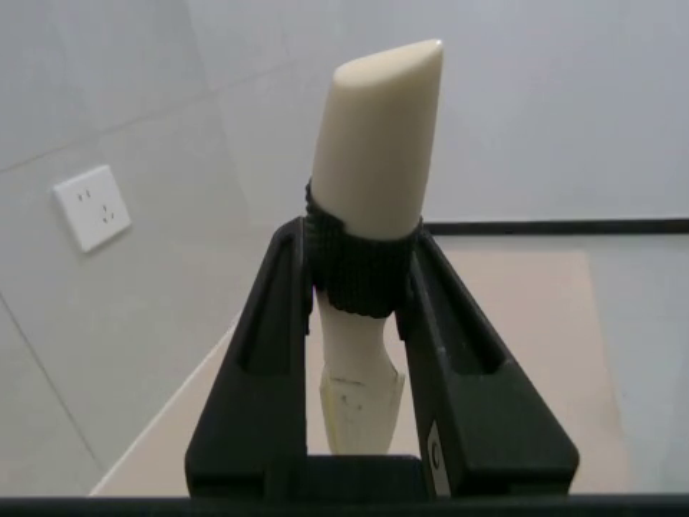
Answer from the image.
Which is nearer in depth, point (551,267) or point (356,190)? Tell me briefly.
Between point (551,267) and point (356,190), the one more in the foreground is point (356,190).
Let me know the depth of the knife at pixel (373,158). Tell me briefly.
The knife at pixel (373,158) is at a depth of 8.3 centimeters.
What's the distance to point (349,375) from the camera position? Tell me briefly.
Point (349,375) lies at roughly 11.8 centimeters from the camera.
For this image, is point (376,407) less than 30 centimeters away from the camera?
Yep.
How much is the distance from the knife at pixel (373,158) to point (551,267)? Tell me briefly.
distance from the knife at pixel (373,158) to point (551,267) is roughly 93.7 centimeters
